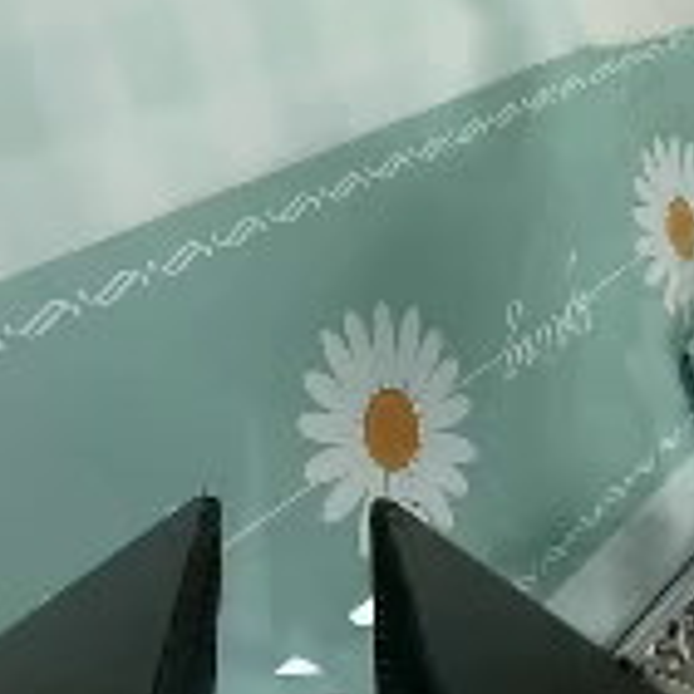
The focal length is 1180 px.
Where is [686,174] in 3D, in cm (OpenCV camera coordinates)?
(22.2, -11.3, 78.0)

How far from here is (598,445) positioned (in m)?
0.670

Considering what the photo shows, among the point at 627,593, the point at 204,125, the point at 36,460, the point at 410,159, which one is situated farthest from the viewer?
the point at 627,593

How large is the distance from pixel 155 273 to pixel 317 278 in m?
0.089

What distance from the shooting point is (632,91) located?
0.742m

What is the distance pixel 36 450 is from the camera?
1.363 ft

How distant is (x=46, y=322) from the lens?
1.390 feet

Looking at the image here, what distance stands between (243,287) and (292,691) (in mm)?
169

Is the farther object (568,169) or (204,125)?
(568,169)

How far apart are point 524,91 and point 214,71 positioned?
0.225 metres

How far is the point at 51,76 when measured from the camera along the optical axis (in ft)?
1.423

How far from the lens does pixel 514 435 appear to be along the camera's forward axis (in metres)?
0.616

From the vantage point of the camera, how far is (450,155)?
1.978ft

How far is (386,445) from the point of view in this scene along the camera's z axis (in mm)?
546

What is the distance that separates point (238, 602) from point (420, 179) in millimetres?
229

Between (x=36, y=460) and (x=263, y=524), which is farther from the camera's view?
(x=263, y=524)

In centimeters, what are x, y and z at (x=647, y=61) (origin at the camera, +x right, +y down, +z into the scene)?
(19.0, -18.1, 75.8)

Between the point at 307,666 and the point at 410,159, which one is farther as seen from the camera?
the point at 410,159

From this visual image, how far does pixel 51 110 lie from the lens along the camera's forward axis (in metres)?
0.432

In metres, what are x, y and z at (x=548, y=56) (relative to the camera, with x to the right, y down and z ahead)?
(0.114, -0.165, 0.676)

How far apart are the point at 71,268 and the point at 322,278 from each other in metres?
0.131

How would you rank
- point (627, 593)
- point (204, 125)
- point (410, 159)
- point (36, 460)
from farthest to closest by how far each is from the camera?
1. point (627, 593)
2. point (410, 159)
3. point (204, 125)
4. point (36, 460)

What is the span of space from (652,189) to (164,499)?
423 millimetres
